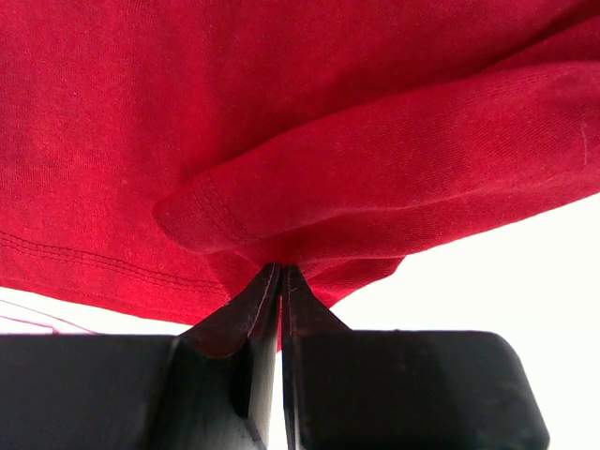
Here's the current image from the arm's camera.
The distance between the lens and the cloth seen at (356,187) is 12 cm.
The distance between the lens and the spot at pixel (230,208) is 13 cm.
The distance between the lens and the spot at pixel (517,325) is 19 cm.
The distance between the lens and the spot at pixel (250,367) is 6 cm.
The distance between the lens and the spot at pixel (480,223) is 13 cm.
